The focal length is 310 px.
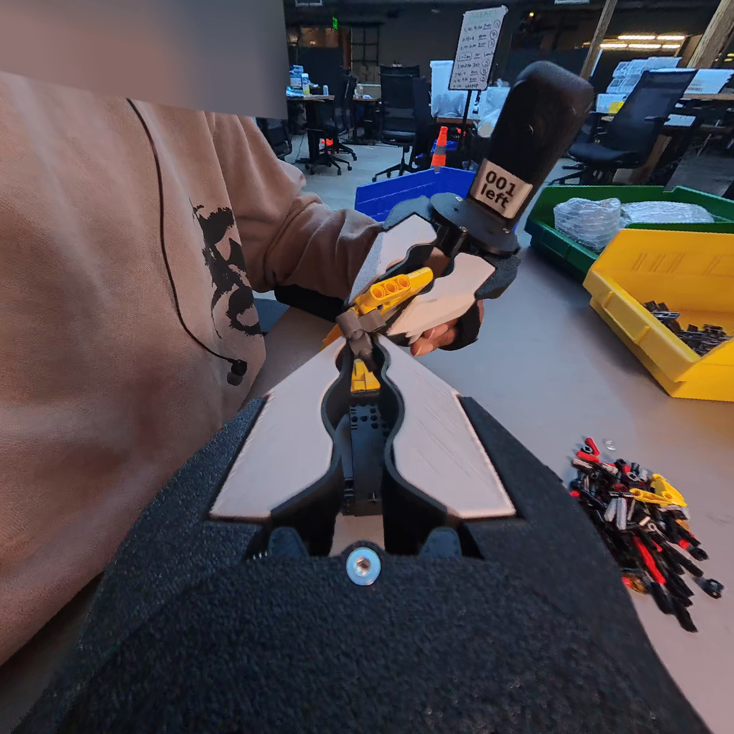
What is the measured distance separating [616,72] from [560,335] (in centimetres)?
577.0

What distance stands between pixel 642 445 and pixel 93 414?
404mm

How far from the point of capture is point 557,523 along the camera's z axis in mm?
62

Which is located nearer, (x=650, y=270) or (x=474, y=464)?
(x=474, y=464)

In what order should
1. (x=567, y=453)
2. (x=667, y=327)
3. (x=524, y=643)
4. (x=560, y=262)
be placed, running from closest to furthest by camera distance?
(x=524, y=643)
(x=567, y=453)
(x=667, y=327)
(x=560, y=262)

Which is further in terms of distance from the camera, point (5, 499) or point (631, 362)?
point (631, 362)

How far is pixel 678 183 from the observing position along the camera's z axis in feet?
12.27

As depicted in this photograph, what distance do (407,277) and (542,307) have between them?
380 millimetres

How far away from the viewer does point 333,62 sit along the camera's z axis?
13.567 ft

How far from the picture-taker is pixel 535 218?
0.59m

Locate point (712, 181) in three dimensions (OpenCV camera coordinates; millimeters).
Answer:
(4127, -2220, 3676)

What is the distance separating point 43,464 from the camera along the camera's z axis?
144 mm

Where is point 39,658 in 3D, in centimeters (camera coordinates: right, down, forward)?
(-17.0, 15.2, 16.0)

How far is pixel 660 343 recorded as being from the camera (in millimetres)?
310

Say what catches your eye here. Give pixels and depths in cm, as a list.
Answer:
- yellow bin [635,317]: 34.2 cm

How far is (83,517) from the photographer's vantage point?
16.4 cm

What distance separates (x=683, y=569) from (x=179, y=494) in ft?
0.97

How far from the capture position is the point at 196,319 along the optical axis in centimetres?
22.8
